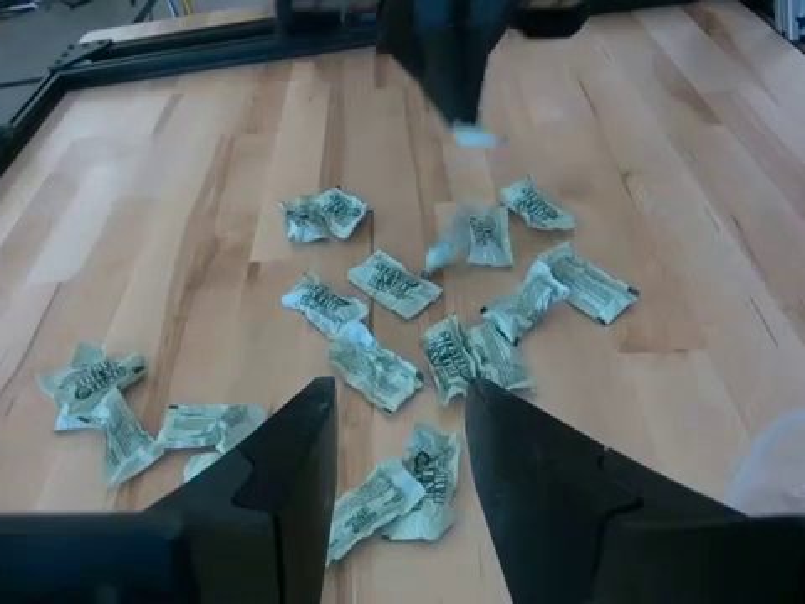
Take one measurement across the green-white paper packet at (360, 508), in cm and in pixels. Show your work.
Real size ≈ 2.1 cm
Opposite edges: (347, 493), (378, 529)
Apparent size = √((378 - 347)² + (529 - 493)²) = 48 px
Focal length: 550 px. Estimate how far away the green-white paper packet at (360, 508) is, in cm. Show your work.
Depth = focal length × real size / apparent size = 550 × 2.1 / 48 = 24.1 cm
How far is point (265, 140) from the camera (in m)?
0.483
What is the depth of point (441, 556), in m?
0.232
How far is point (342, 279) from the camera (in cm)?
35.3
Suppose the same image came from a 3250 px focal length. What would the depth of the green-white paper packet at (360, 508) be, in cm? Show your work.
Depth = focal length × real size / apparent size = 3250 × 2.1 / 48 = 142.2 cm
